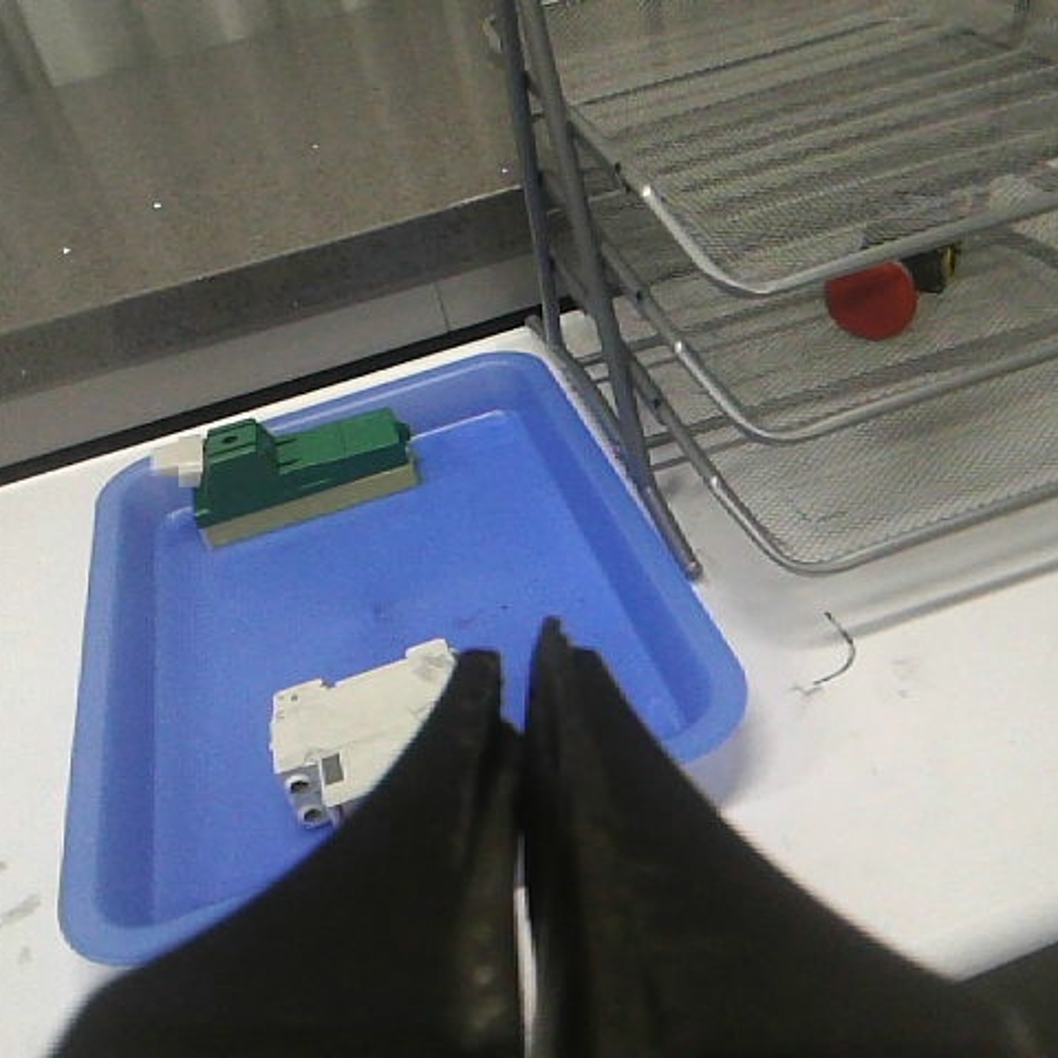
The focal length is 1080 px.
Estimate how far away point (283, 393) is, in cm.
70.7
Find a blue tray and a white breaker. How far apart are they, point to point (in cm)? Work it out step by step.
Blue tray: pixel (519, 530), depth ≈ 54.5 cm
White breaker: pixel (338, 732), depth ≈ 41.1 cm
Offset across the image ≈ 9.7 cm
Depth offset = 54.5 − 41.1 = 13.4 cm
Straight-line distance = √(offset across the image² + depth offset²) = √(9.7² + 13.4²) = 16.5 cm
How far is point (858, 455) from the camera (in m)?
0.543
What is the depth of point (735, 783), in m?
0.404
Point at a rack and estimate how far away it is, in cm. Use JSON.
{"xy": [730, 155], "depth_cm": 49.3}
